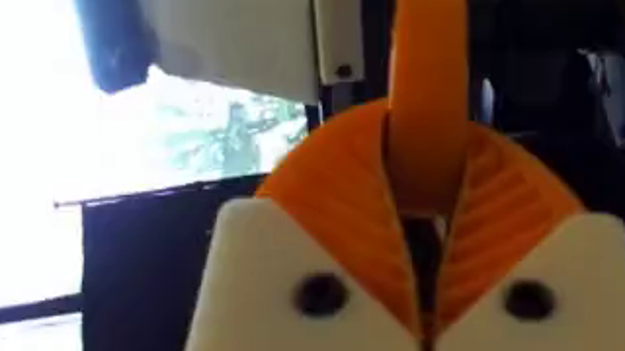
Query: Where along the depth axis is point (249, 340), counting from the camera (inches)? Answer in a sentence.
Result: Seen from the camera, point (249, 340) lies at a depth of 5.2 in.
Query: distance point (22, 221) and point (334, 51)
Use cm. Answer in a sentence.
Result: The vector from point (22, 221) to point (334, 51) has a length of 242.4 cm.
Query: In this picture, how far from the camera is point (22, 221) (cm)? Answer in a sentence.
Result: Seen from the camera, point (22, 221) lies at a depth of 252.2 cm.
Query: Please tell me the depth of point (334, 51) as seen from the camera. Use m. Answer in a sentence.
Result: Point (334, 51) has a depth from the camera of 0.302 m.
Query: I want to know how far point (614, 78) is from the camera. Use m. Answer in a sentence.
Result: Along the camera's viewing axis, point (614, 78) is 0.442 m out.
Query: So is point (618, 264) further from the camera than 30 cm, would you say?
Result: No
